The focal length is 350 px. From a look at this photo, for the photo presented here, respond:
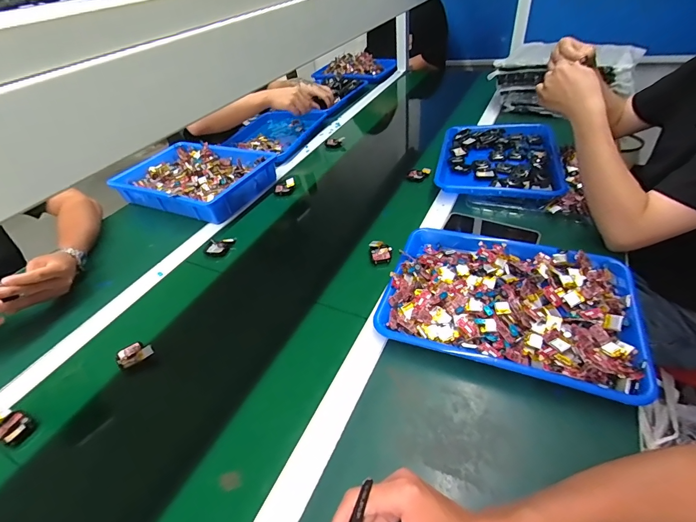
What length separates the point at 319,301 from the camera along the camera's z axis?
1.914ft

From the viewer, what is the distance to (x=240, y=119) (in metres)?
1.029

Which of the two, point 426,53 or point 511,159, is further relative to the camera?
point 426,53

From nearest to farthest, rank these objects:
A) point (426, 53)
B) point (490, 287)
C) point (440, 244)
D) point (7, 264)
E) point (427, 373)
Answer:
point (427, 373)
point (490, 287)
point (440, 244)
point (7, 264)
point (426, 53)

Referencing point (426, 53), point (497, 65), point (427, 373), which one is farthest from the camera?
point (426, 53)

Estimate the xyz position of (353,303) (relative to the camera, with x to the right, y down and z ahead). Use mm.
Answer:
(9, 71, 587)

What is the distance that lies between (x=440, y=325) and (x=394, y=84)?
4.446ft

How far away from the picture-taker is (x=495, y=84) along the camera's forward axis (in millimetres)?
1053

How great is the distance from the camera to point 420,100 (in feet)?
6.273

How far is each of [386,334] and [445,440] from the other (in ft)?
0.475

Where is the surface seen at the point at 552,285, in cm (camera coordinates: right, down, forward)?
(30.2, 3.6, 52.4)

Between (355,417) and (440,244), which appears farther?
(440,244)

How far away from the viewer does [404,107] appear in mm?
1576

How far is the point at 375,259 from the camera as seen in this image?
630 millimetres

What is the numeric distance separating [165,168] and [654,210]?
1.021 meters

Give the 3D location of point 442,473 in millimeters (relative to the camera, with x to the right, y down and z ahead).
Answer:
(100, 225, 376)

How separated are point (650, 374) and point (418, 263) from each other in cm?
30.2

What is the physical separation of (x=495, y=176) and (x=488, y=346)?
42.5 cm

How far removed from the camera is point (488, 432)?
0.400 metres

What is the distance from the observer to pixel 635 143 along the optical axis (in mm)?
1740

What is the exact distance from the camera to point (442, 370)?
0.459 meters

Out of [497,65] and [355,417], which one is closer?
[355,417]

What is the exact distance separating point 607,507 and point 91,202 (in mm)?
1022
